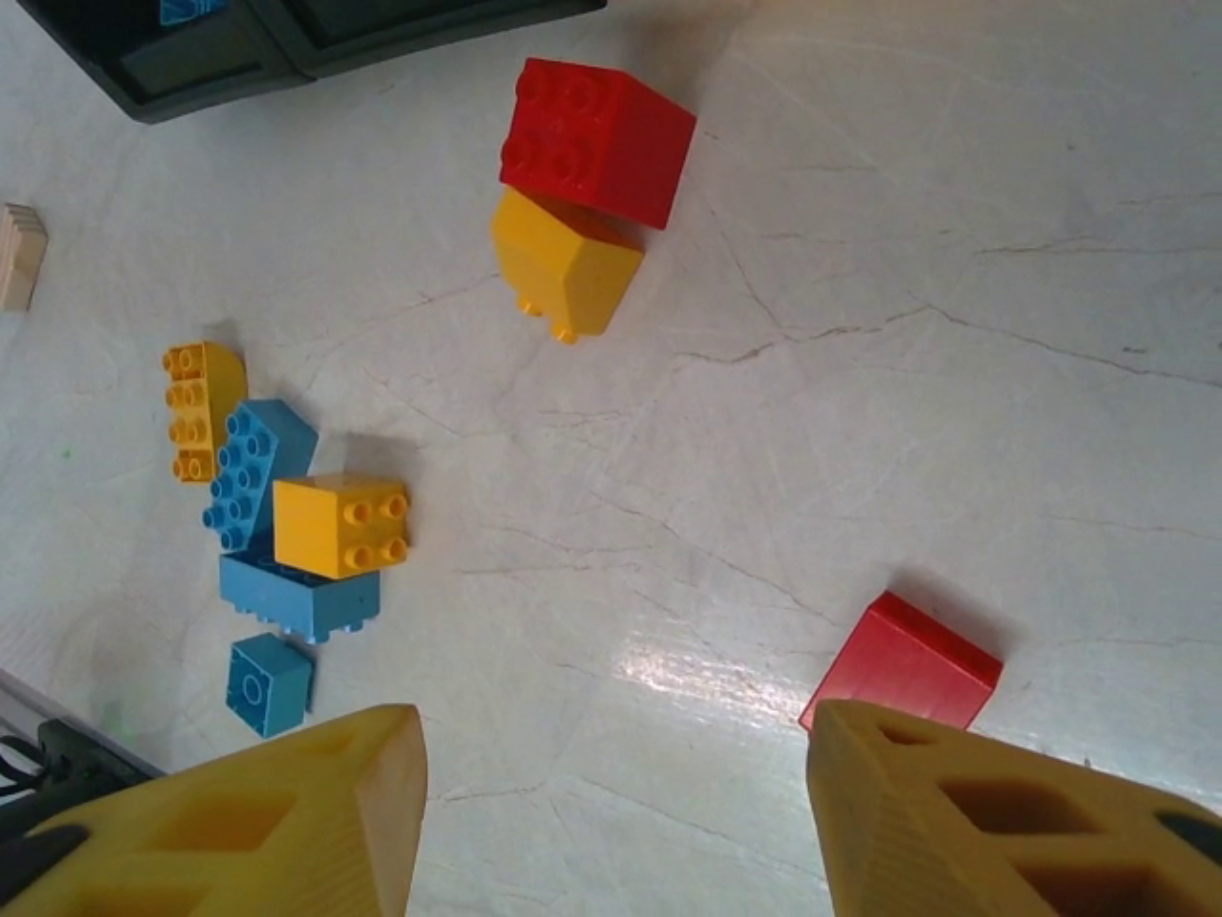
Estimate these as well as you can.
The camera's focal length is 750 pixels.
Q: Splitting the picture with one vertical line so the red lego at pixel (596,142) and the small blue brick at pixel (270,447) land on different sides, which side gets the red lego at pixel (596,142): left or right?
A: right
Q: If I'm facing the camera, should I look to my left or right of the red lego at pixel (596,142) to find the yellow brick at pixel (340,524)?
A: right
Q: Judging sizes from this photo as if everything were the same distance away, would you overestimate or underestimate the size of the red lego at pixel (596,142) relative to the yellow brick at pixel (340,524)?
A: overestimate
Q: Which way, right or left, is the correct direction to pan the camera to centre the yellow brick at pixel (340,524)?
A: left
Q: Scrolling through this picture from its upper end, which of the red lego at pixel (596,142) or the small blue brick at pixel (270,447) do you come across first?
A: the red lego
Q: If the photo is trimmed a little at a time from the top, which of the yellow brick at pixel (340,524) or the red lego at pixel (596,142) gets cut off first?
A: the red lego
